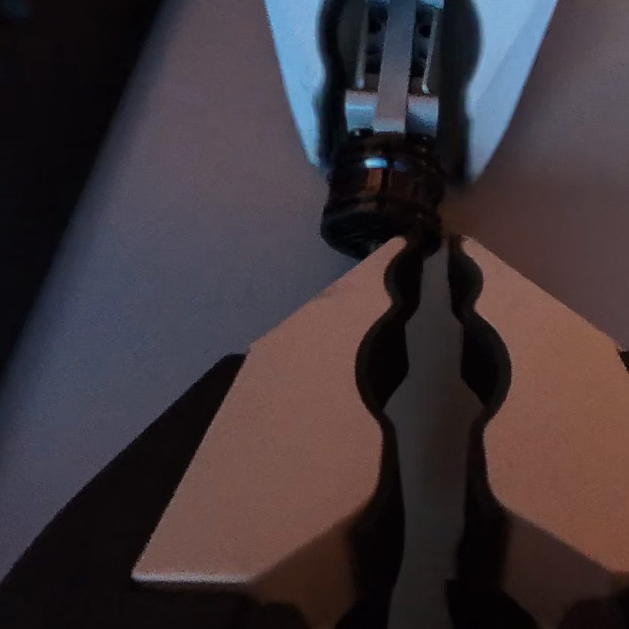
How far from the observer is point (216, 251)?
0.17 metres

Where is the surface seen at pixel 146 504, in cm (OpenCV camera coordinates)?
(-1.8, 2.2, 7.9)

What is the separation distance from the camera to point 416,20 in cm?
17.0

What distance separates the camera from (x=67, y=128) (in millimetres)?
178

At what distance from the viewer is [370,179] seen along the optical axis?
0.469ft

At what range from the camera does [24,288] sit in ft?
0.56

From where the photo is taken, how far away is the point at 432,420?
6.01 inches

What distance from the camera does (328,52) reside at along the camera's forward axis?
0.507 feet

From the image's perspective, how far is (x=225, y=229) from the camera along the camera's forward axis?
0.18 metres

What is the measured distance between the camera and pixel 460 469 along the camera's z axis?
14.8 centimetres
